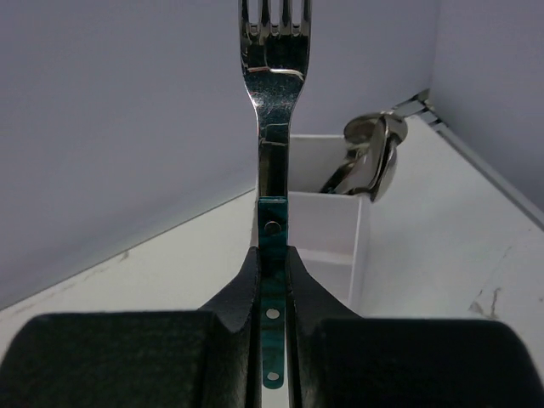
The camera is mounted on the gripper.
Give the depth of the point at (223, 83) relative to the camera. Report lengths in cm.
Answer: 37.4 cm, roughly.
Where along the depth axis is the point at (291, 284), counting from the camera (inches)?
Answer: 3.9 in or so.
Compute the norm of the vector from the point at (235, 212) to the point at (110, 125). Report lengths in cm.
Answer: I'd say 17.9 cm.
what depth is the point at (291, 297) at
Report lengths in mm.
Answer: The camera is 90 mm from the point at (291, 297).
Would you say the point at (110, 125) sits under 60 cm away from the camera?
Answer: yes
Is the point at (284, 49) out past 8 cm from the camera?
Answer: yes
